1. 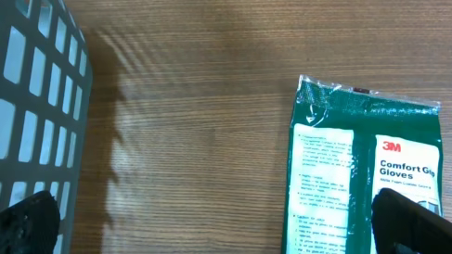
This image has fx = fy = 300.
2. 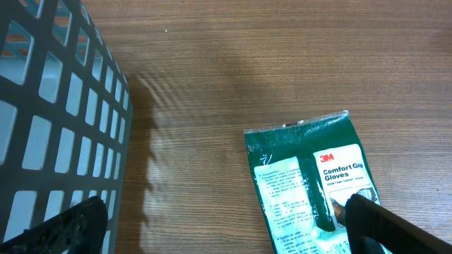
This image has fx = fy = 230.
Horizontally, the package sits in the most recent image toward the right.
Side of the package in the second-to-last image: right.
